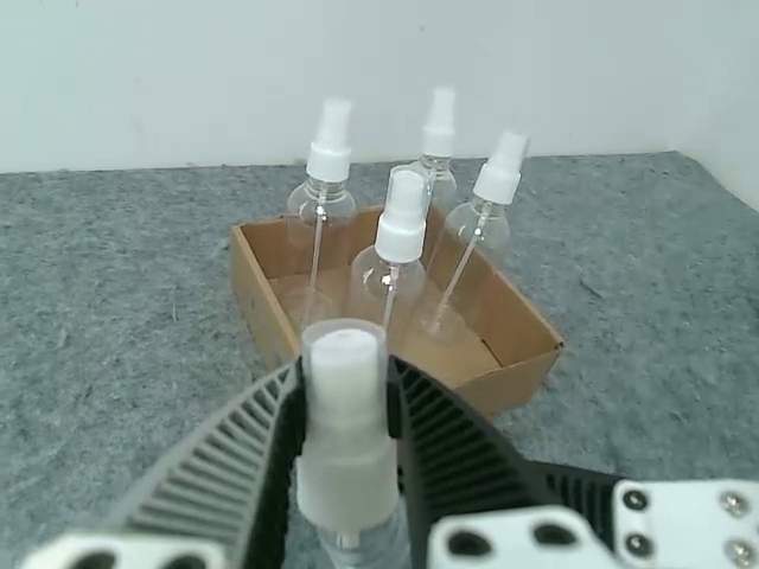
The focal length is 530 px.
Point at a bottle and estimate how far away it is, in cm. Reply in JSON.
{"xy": [320, 206], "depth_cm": 29.2}
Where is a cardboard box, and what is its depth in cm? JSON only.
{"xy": [496, 337], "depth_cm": 35.4}
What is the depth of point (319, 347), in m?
0.110
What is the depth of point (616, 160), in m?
0.631
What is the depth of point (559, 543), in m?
0.069
